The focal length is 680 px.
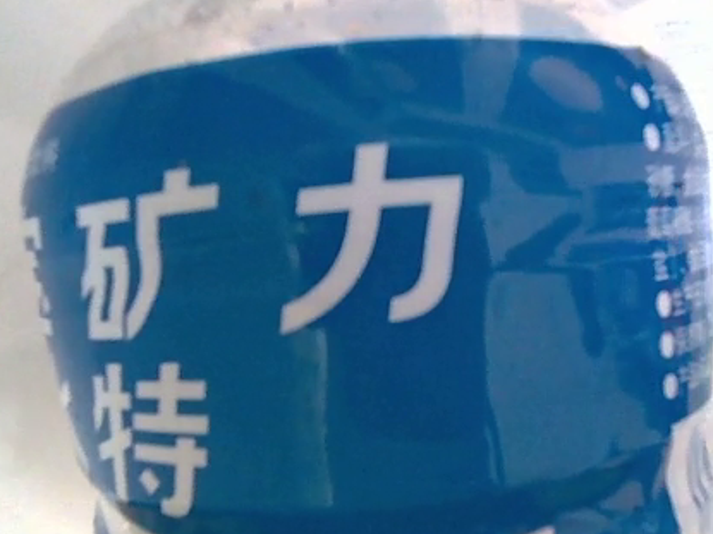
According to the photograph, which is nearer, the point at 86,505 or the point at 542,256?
the point at 542,256

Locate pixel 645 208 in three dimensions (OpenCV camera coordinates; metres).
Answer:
(0.027, -0.006, 0.063)

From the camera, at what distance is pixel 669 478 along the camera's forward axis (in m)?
0.062

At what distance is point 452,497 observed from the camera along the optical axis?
0.175 ft

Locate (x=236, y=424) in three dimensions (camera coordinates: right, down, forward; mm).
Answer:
(-10, 13, 57)

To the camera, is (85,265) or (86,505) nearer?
(85,265)

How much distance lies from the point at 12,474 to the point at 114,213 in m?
0.103

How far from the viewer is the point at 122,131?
6.3 cm

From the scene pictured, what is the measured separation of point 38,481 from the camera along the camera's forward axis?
0.464ft

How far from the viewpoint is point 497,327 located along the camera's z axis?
5.5 cm

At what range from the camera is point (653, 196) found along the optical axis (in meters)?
0.063

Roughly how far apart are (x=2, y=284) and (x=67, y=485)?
4.4cm

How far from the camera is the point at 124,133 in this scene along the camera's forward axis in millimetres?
63

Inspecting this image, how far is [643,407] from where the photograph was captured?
6.1 centimetres

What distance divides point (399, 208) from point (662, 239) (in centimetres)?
2.8

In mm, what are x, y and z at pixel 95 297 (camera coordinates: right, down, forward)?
(-24, 3, 64)

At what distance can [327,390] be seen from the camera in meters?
0.055

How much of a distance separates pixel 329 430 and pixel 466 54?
0.034 metres

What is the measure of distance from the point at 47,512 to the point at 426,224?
0.407 feet

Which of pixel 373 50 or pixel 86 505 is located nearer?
pixel 373 50
